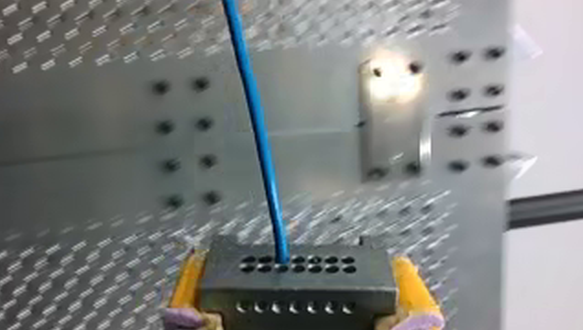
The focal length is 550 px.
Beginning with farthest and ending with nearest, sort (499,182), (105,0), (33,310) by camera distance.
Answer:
(499,182), (33,310), (105,0)

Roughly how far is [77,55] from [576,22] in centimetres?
41.2

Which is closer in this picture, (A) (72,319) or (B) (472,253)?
(A) (72,319)

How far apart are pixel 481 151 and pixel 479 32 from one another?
0.10 metres

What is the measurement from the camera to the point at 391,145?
0.46 meters

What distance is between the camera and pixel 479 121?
1.540 ft

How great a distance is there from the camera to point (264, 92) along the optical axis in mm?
439

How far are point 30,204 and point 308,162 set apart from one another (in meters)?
0.22

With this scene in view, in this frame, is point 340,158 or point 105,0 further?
point 340,158

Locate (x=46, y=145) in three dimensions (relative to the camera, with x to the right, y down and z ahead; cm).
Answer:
(-18.6, -1.4, 42.3)

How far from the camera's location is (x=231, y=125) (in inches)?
17.33

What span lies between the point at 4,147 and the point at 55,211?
0.06 m

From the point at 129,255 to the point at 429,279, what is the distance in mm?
262

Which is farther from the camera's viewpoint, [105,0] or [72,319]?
[72,319]

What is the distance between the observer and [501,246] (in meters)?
0.49

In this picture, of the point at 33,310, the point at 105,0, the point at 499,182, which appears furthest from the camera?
the point at 499,182

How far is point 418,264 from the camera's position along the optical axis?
488mm

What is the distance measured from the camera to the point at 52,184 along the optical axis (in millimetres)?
428

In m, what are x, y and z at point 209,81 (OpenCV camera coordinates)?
(-0.063, -0.065, 0.431)

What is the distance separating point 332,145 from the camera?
455mm

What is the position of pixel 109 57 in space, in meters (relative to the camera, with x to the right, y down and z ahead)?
(-0.137, -0.080, 0.419)

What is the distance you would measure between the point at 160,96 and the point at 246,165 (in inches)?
3.39

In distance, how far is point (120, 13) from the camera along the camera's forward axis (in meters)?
0.41
